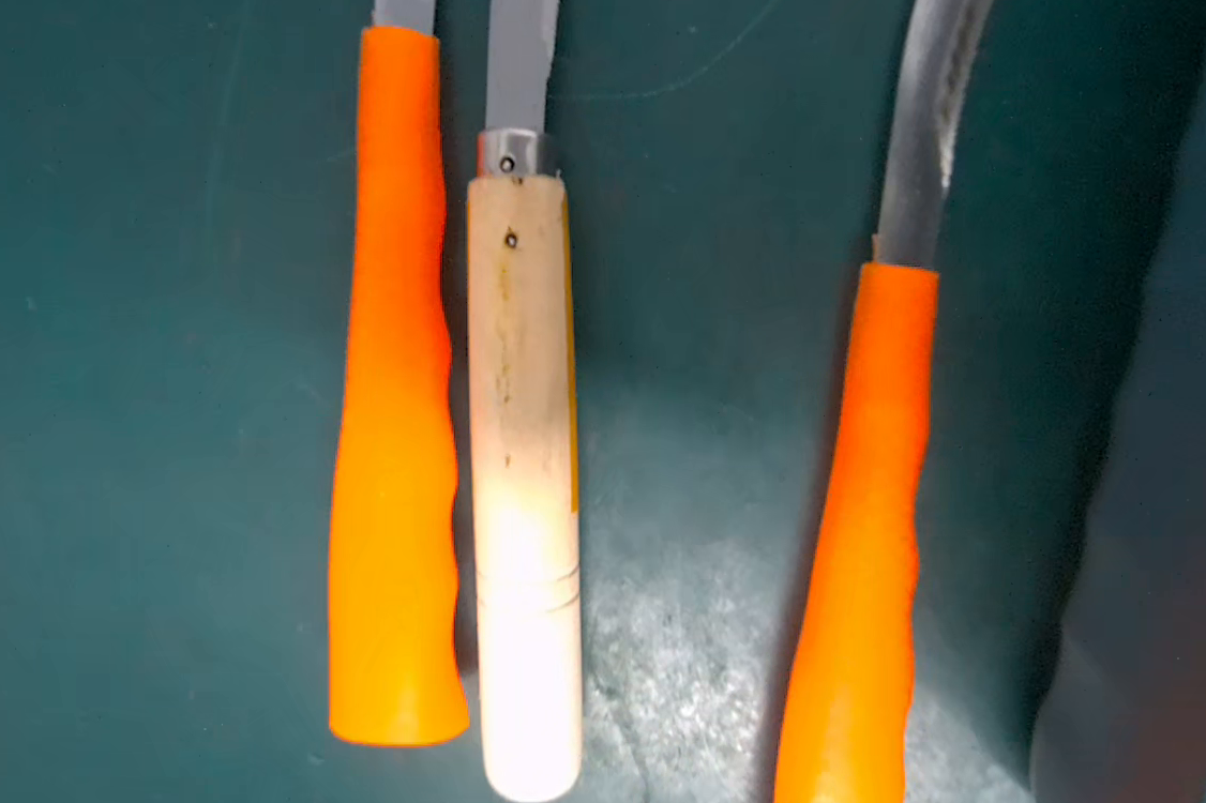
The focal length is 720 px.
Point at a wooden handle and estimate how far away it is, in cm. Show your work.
Pixel: (522, 339)
Opposite edges: (514, 178), (535, 801)
Span in pixels = sqrt((535 - 514)^2 + (801 - 178)^2) = 623 px
True span ≈ 12.6 cm
Distance from the camera = focal length * true span / span in pixels = 720 * 12.6 / 623 = 14.6 cm
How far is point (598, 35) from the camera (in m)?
0.151
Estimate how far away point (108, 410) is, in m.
0.177
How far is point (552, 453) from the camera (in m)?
0.151
